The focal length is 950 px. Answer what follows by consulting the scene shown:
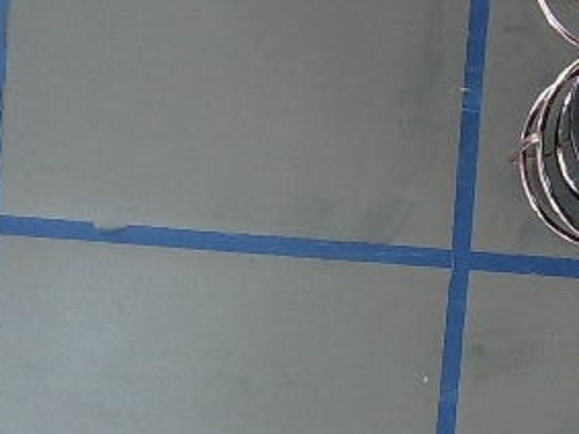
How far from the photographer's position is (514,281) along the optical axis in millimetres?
481

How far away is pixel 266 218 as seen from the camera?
1.636 feet

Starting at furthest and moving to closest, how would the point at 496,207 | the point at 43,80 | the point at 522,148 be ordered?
the point at 43,80 > the point at 496,207 > the point at 522,148

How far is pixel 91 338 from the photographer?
0.512 metres

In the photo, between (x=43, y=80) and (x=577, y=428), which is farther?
(x=43, y=80)

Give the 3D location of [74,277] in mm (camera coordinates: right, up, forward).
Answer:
(-110, -32, 513)

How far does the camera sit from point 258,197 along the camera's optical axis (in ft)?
1.637

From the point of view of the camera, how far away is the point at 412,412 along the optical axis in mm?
489

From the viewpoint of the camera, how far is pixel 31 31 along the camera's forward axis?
1.687ft

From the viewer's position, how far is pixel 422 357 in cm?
48.8

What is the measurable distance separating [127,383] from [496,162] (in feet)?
0.736

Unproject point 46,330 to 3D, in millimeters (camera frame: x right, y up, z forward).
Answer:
(-125, -60, 516)

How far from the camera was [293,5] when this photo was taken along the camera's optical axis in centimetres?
49.5

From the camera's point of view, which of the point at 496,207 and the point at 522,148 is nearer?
the point at 522,148

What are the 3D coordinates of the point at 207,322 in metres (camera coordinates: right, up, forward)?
(-0.042, -0.055, 0.503)

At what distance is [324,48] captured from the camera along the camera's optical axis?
1.619 feet

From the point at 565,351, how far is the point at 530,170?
9.6cm

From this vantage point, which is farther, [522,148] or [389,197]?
[389,197]

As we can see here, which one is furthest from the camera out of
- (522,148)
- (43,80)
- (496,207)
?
(43,80)

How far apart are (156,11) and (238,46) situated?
0.045 m

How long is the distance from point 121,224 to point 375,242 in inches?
5.16

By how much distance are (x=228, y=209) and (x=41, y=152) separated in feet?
0.325

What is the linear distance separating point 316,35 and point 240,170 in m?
0.079
